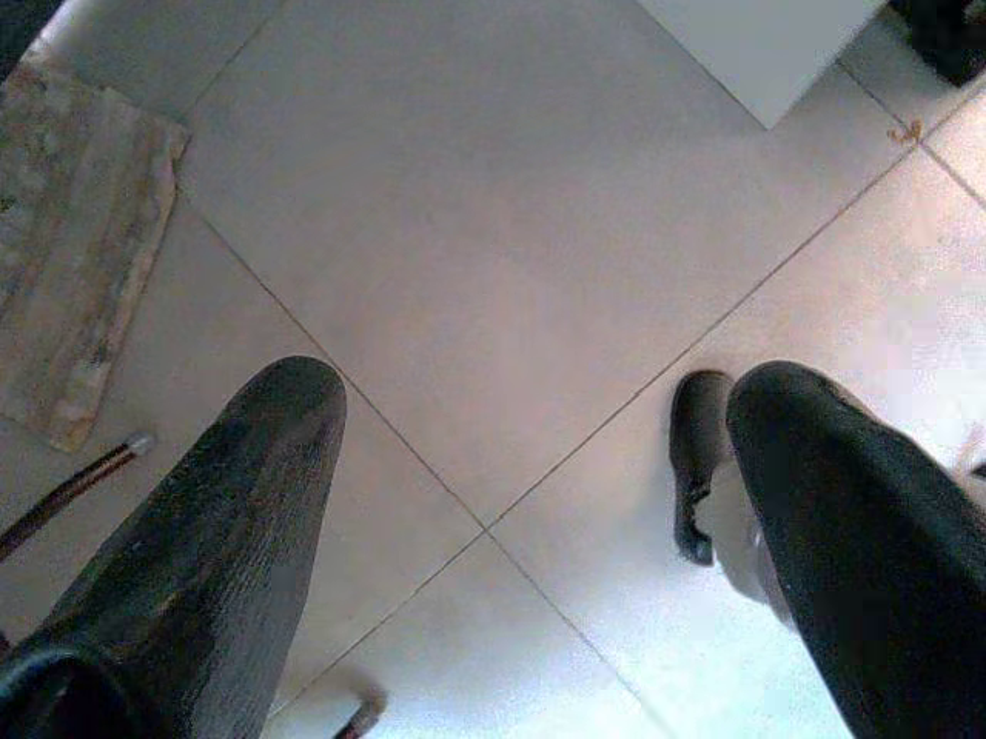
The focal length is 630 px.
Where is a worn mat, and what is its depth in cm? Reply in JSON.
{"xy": [77, 264], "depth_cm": 69.1}
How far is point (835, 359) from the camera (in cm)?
58.2
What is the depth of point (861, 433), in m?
0.076
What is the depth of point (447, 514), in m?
0.645
